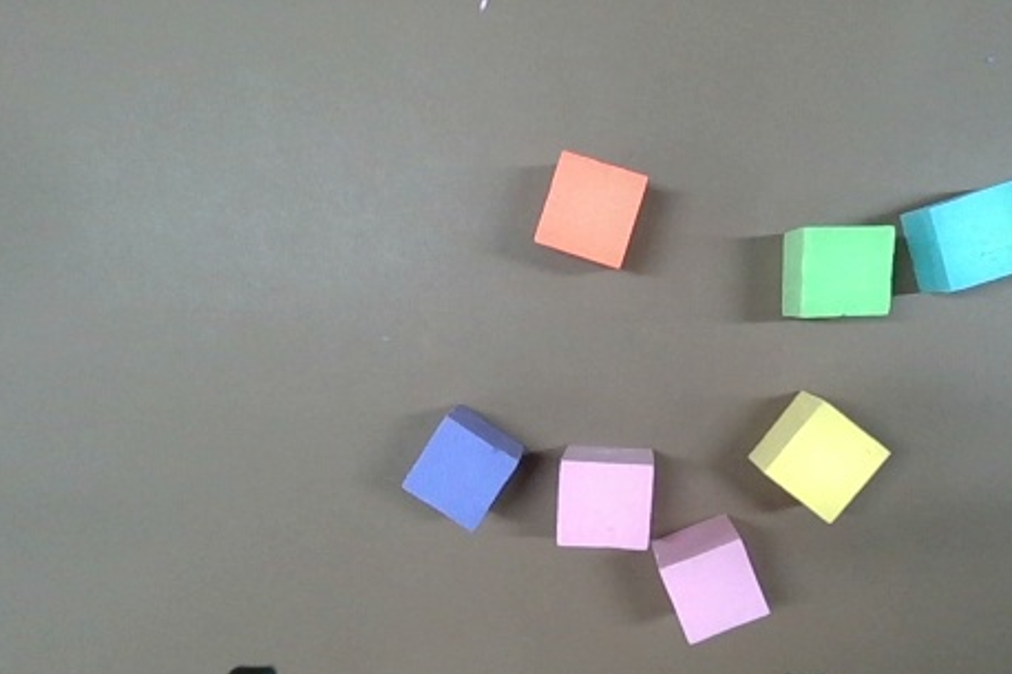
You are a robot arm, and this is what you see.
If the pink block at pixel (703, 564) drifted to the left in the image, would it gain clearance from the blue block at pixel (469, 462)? no
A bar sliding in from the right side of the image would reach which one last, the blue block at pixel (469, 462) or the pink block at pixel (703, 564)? the blue block
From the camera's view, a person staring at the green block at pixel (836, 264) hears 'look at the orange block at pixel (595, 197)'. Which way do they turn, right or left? left
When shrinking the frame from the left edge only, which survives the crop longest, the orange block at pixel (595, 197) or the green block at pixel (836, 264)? the green block
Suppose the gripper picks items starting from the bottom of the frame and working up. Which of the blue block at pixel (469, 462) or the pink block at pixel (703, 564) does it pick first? the pink block
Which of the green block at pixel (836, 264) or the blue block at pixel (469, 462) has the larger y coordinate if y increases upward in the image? the green block
